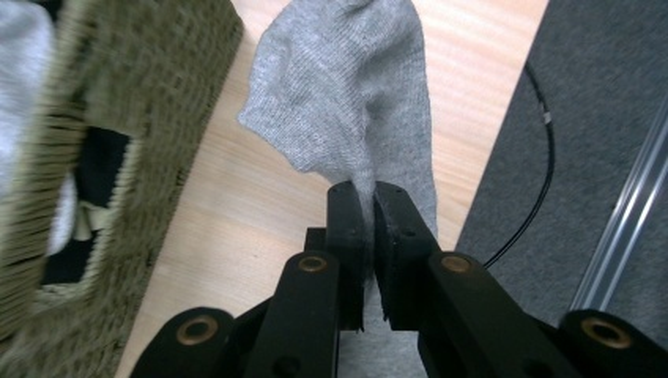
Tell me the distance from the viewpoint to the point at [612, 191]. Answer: 87.0 cm.
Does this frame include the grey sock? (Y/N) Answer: Y.
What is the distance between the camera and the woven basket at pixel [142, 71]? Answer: 13.9 cm.
